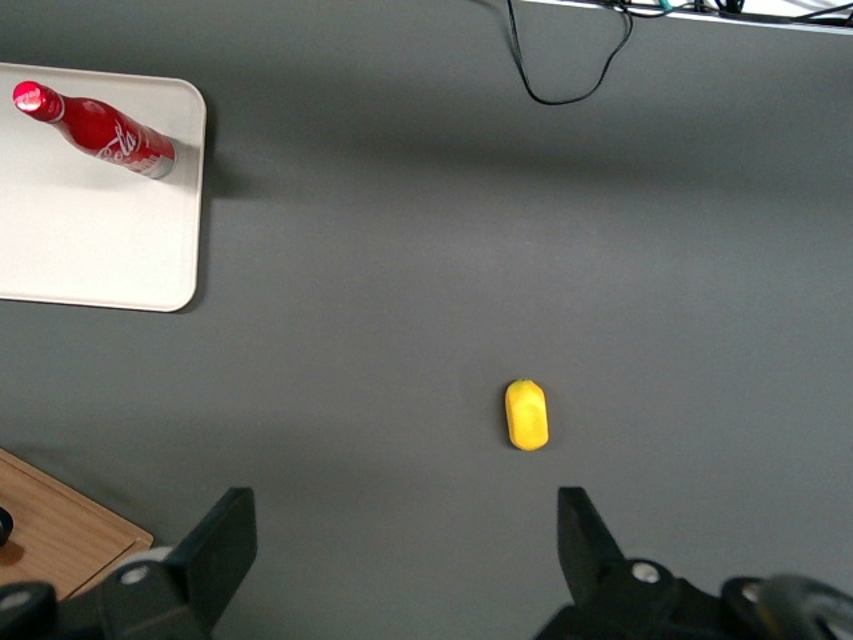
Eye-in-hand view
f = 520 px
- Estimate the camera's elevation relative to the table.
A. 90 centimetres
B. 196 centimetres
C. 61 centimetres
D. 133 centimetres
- C. 61 centimetres
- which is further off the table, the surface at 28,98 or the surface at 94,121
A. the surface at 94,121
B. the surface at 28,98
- B. the surface at 28,98
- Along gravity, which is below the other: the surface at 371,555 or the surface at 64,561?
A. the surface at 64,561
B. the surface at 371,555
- B. the surface at 371,555
